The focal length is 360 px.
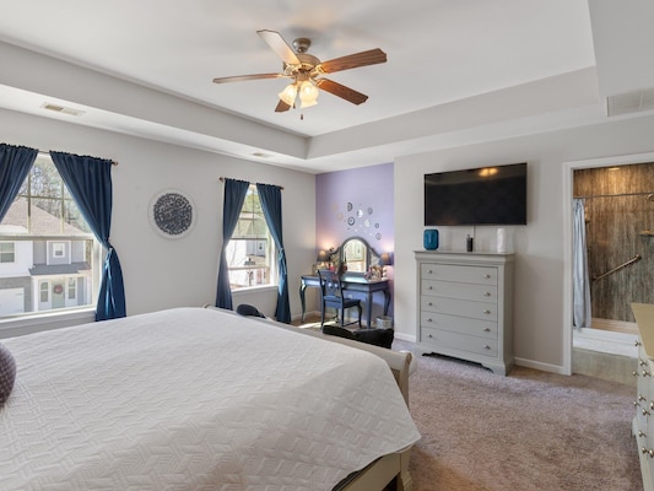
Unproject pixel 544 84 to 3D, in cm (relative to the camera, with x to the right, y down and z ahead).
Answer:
(182, -136, 313)

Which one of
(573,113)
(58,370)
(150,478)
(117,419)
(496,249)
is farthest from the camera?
(496,249)

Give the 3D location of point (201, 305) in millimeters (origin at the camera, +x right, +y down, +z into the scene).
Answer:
(-1553, 732, 4357)

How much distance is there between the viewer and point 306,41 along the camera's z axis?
240 cm

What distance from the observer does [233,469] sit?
1.12 m

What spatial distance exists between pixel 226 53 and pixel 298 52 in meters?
0.54

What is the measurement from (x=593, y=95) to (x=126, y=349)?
376 centimetres

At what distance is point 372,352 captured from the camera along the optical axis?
81.6 inches

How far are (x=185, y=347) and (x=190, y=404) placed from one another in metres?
0.68

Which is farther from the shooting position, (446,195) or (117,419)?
(446,195)

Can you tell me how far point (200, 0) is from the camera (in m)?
2.00

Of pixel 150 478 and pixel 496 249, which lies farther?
pixel 496 249

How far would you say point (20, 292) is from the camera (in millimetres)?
3090

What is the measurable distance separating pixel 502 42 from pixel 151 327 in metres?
3.05

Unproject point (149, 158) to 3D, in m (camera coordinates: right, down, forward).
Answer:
(-1.95, -0.95, 3.80)

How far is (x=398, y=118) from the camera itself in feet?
13.1

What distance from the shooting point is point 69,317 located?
330 cm

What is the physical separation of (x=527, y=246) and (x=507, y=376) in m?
1.31

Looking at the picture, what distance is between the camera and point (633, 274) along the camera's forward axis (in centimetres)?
521

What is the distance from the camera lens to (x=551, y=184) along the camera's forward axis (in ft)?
12.1

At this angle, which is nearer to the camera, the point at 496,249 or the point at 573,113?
the point at 573,113

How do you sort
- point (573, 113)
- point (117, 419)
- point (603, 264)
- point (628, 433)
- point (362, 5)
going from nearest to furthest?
1. point (117, 419)
2. point (362, 5)
3. point (628, 433)
4. point (573, 113)
5. point (603, 264)

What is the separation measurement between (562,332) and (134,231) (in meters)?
4.44
